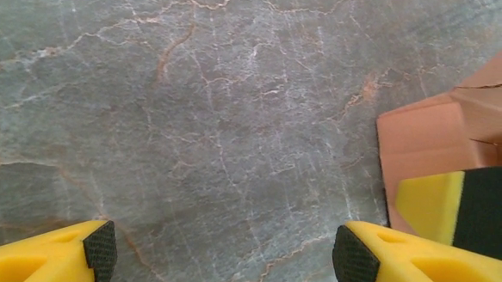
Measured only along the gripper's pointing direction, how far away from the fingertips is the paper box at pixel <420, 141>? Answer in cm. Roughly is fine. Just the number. 7
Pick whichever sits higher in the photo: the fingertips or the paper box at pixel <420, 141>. the paper box at pixel <420, 141>
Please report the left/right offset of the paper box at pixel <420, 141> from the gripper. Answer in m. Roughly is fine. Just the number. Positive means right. +0.09
